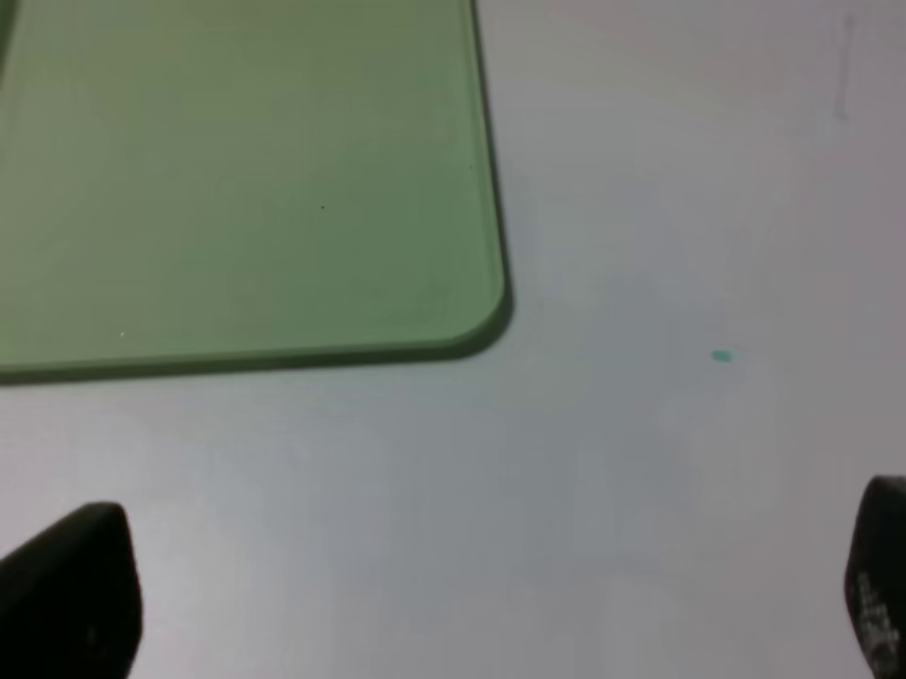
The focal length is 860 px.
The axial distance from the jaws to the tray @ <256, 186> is 33 centimeters.
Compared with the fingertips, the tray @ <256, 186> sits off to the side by 10 centimeters left.
